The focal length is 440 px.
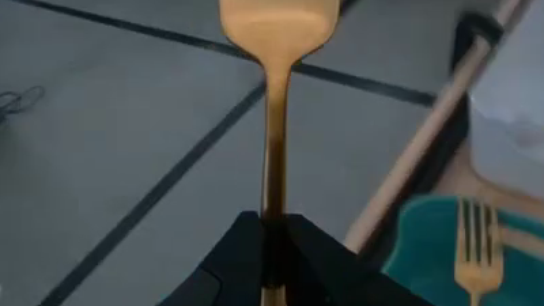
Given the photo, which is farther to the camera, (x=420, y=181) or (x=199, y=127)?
(x=199, y=127)

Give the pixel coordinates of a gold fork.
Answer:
(271, 75)

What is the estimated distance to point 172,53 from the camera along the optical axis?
2.318 m

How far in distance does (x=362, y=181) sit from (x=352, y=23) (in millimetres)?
987

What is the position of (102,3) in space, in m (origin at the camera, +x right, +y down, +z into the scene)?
(-1.171, -1.032, 2.969)

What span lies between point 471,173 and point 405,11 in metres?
1.930

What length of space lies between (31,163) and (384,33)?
1.697 metres

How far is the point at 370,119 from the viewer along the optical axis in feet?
5.512

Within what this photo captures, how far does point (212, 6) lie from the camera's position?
2595 mm

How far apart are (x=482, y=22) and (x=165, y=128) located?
5.115 ft

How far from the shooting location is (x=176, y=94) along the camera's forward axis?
204.6 cm

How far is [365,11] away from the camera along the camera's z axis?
2.216m

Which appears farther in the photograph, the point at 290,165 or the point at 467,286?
the point at 290,165

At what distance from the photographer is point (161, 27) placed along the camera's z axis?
253.7 centimetres

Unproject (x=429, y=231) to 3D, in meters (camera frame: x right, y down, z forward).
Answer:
(0.110, 0.056, 0.318)

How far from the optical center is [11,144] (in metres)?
2.027

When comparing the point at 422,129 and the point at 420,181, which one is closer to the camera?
the point at 420,181

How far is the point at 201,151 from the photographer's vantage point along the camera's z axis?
173.4 centimetres
